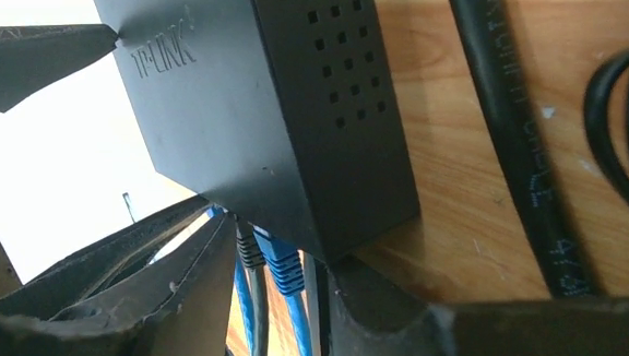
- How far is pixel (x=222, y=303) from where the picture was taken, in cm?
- 11.9 cm
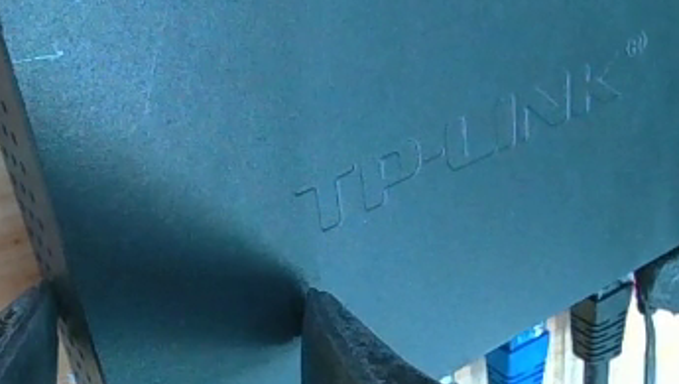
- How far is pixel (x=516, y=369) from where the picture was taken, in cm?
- 21.3 cm
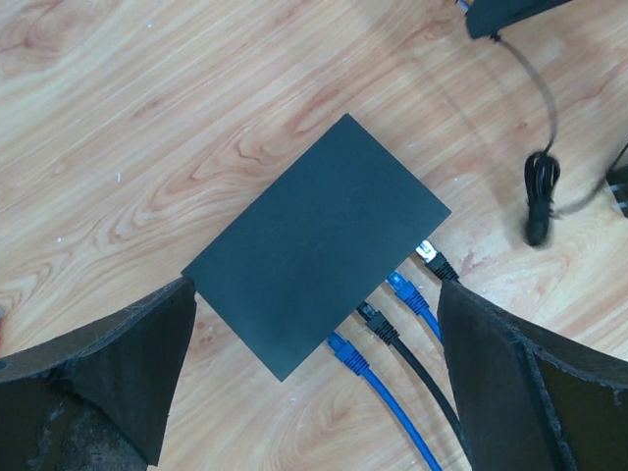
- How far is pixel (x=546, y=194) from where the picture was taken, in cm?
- 29.0 cm
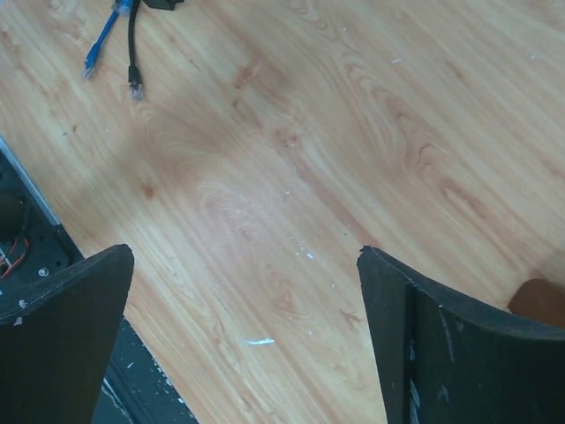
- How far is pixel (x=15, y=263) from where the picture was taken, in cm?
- 44.0 cm
